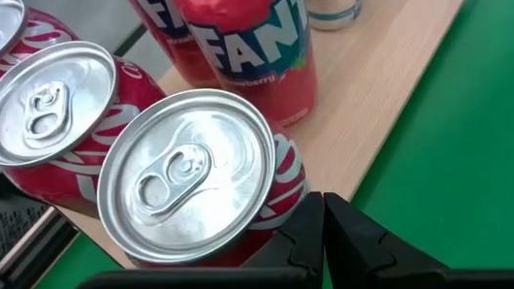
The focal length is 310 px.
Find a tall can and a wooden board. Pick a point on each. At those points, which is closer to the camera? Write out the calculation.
Tall can: at (242, 9), depth ≈ 13.9 cm
Wooden board: at (373, 55), depth ≈ 24.9 cm
Compare the depths: 13.9 < 24.9
Closer to the camera: tall can
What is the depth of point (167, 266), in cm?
8.1
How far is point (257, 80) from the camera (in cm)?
17.4
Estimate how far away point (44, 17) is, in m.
0.146
